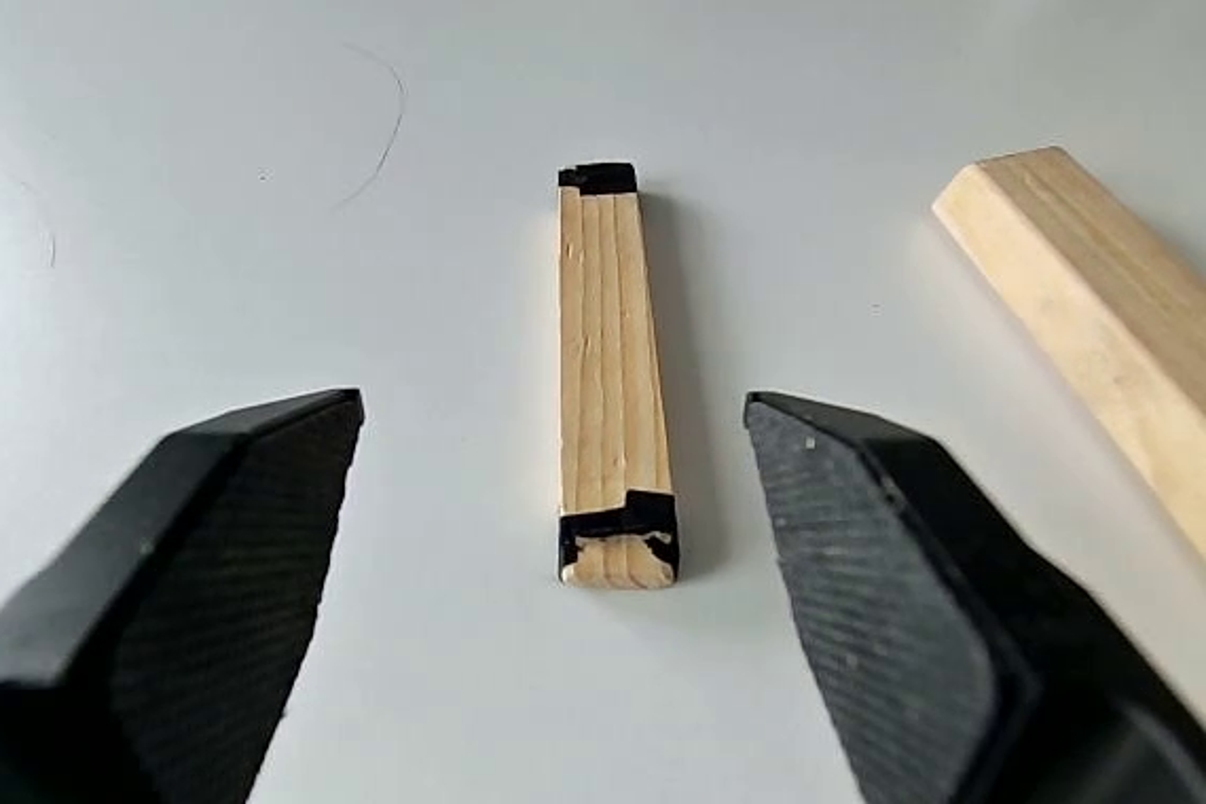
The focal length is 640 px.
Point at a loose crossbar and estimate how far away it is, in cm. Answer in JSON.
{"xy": [614, 369], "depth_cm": 15.3}
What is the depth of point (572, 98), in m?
0.244
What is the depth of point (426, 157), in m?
0.224
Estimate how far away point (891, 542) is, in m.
0.061
